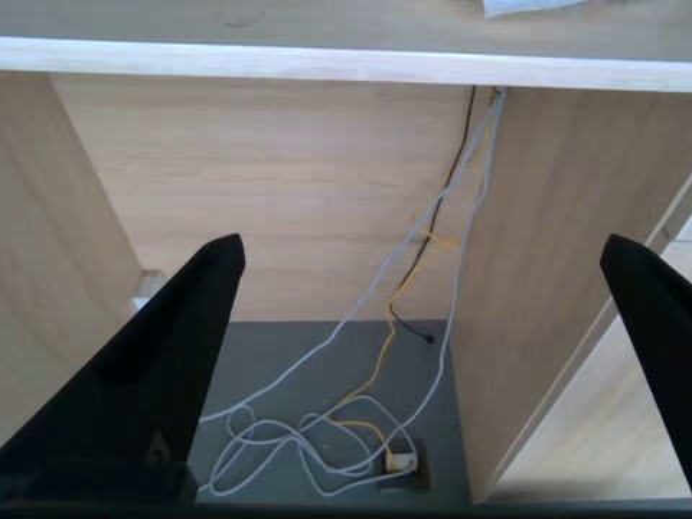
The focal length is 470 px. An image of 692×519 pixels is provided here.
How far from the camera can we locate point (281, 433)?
1088 mm

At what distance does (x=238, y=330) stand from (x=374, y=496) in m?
0.525

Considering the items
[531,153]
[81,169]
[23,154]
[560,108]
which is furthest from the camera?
[81,169]

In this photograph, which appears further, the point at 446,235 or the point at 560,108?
the point at 446,235

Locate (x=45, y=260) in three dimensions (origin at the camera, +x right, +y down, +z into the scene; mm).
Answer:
(-467, 2, 810)

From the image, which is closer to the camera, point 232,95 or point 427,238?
point 232,95

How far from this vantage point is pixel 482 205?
35.93 inches

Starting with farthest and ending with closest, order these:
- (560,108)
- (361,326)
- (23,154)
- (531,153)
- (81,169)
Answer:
(361,326) > (81,169) > (23,154) > (531,153) > (560,108)

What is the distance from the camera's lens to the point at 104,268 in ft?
3.215

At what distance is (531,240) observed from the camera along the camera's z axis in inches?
26.38

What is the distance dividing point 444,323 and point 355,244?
0.353 meters

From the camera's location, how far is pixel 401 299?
46.72 inches

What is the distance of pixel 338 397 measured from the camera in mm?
1132

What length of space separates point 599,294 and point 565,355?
4.18 inches

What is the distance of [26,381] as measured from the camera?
0.766 meters

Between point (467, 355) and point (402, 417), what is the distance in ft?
0.711

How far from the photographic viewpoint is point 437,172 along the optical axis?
0.918m

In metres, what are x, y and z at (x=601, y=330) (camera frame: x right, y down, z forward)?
(0.263, 0.074, 0.476)

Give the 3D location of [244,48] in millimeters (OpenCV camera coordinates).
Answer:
(-50, -106, 253)

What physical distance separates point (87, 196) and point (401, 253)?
61.5 cm

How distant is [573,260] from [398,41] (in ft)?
1.272

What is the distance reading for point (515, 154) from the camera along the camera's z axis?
0.736m

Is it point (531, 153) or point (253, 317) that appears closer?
point (531, 153)
